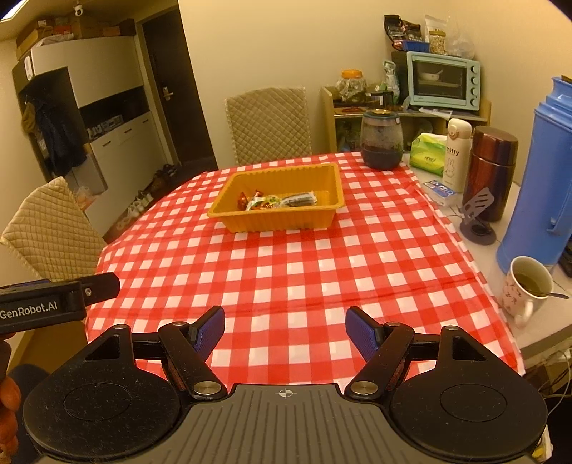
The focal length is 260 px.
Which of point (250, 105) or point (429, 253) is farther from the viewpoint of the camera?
point (250, 105)

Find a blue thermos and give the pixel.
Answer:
(540, 178)

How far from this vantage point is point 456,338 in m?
0.07

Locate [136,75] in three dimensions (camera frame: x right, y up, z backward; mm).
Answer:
(-1744, 2010, -2301)

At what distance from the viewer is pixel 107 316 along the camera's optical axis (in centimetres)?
42.6

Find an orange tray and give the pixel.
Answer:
[333,182]

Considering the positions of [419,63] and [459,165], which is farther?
[419,63]

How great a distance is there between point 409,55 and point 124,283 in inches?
56.52

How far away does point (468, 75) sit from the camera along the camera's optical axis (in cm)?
92.5

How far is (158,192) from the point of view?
2723 millimetres

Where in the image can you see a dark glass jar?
(381, 139)

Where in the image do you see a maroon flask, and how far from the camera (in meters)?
(492, 171), 0.412 meters

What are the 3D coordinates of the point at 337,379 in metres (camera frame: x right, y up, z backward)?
(0.064, -0.164, -0.297)

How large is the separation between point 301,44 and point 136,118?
2165 millimetres

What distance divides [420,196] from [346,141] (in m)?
0.95

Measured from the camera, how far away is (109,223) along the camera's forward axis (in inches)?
82.47

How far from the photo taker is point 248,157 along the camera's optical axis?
4.559 ft

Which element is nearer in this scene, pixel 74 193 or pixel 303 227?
pixel 303 227

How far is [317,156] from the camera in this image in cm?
84.5

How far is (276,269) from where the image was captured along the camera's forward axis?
46.7 centimetres

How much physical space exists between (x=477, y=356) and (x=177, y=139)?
366.9cm

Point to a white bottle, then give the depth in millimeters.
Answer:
(456, 155), 517 millimeters

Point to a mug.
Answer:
(524, 286)
